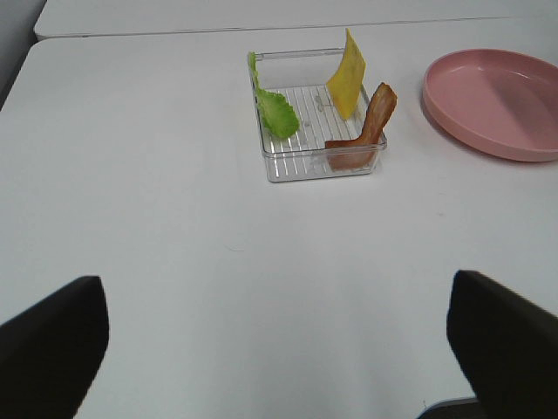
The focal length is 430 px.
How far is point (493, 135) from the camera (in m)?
0.528
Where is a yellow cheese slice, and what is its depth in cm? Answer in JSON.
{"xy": [343, 86], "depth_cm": 55.3}
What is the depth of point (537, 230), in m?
0.441
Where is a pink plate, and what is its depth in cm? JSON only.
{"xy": [493, 98], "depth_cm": 57.7}
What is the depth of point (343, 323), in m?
0.372
